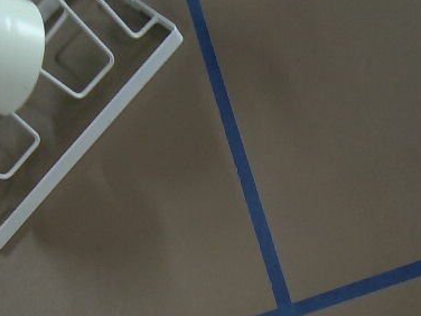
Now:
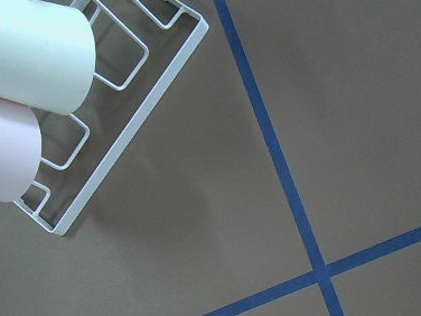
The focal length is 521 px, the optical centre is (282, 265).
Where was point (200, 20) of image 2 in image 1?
[174, 31]
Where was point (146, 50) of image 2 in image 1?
[111, 59]
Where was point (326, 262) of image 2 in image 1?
[293, 300]
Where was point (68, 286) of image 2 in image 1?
out of view
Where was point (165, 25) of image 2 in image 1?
[135, 33]
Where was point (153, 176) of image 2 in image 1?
[107, 193]
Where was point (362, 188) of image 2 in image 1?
[338, 219]
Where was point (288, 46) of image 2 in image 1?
[267, 63]
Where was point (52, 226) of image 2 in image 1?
out of view
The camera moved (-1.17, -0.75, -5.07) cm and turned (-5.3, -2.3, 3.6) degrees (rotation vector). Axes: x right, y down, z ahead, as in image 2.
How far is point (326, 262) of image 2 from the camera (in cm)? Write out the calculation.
In image 1: (293, 300)
Lens distortion: small
With the camera's turn undone = (293, 300) rotated by (5.3, 2.3, -3.6) degrees = (315, 250)
Parallax in y = 250 − 262 = -12 px
Pixels from centre = 250 − 265 = -15 px
Depth = (focal length × move down − pixels from centre × move ahead) ÷ parallax = (521 × (-0.75) − (-15) × (-5.07)) ÷ (-12) = (-390.75 − 76.05) ÷ (-12) = -466.8 ÷ (-12) = 38.9 cm
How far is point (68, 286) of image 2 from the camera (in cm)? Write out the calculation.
In image 1: out of view, so can't triangulate
Depth by eye ≈ 45.2 cm
